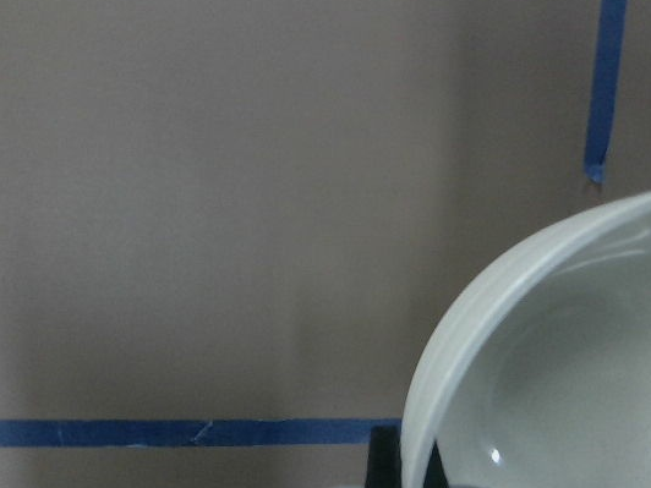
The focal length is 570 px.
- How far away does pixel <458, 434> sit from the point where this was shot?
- 7.3 inches
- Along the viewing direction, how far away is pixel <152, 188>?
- 7.6 inches
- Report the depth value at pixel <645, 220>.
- 6.2 inches
